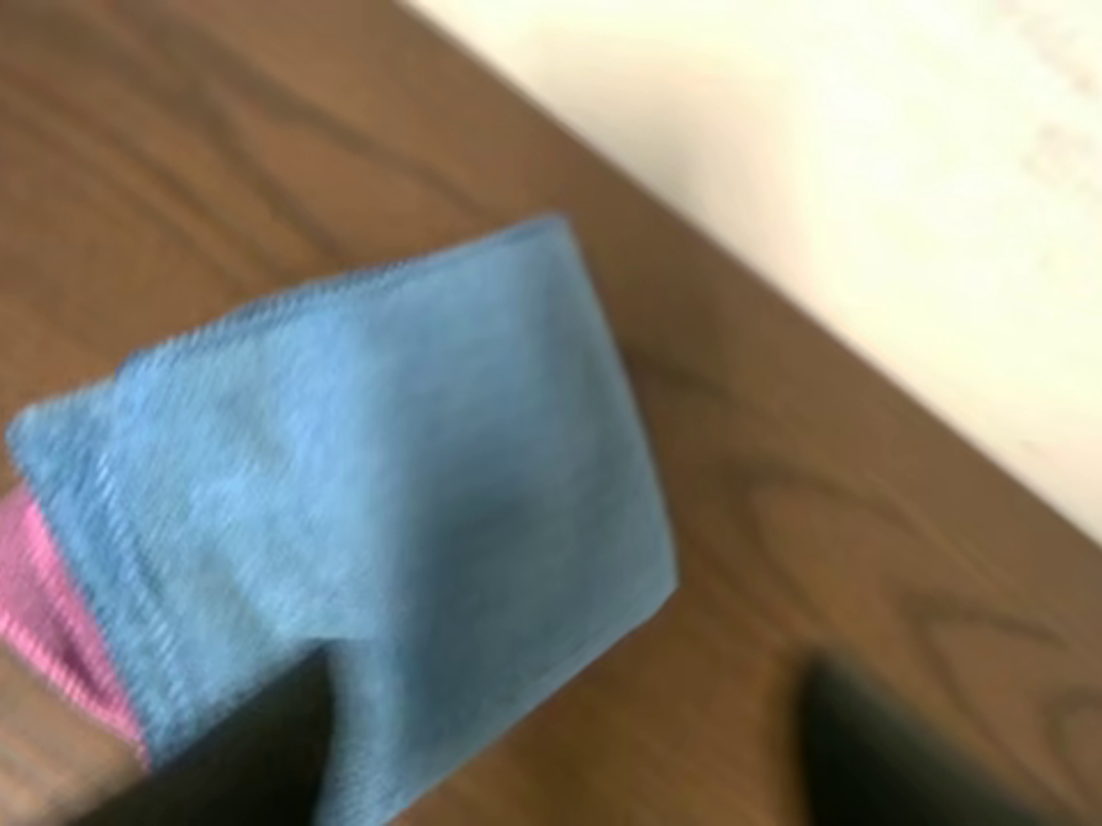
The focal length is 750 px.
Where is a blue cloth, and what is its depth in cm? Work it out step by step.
Position in the image: (375, 485)
Edge pixels: (112, 650), (640, 424)
Apparent size = √((640 - 112)² + (650 - 424)²) = 574 px
Physical size ≈ 15.3 cm
Distance from the camera = focal length × physical size / apparent size = 750 × 15.3 / 574 = 20.0 cm
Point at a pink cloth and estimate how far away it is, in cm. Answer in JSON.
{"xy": [17, 583], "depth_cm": 17.8}
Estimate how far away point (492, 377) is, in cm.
20.5
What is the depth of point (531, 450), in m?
0.21
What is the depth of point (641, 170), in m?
0.36
